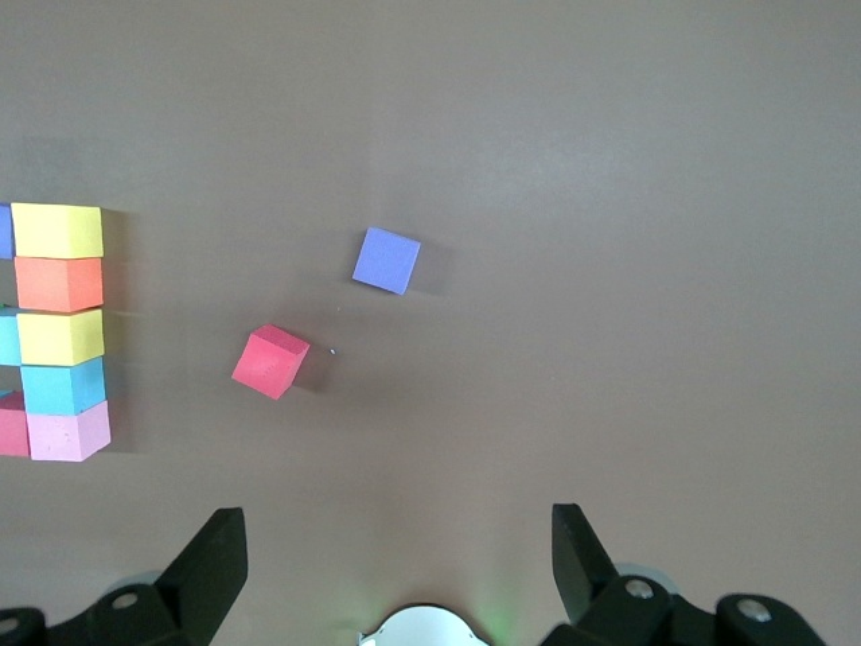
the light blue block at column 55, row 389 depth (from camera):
615 mm
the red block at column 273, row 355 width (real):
65 mm
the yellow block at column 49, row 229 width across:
59 mm
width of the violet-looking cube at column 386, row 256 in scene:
60 mm
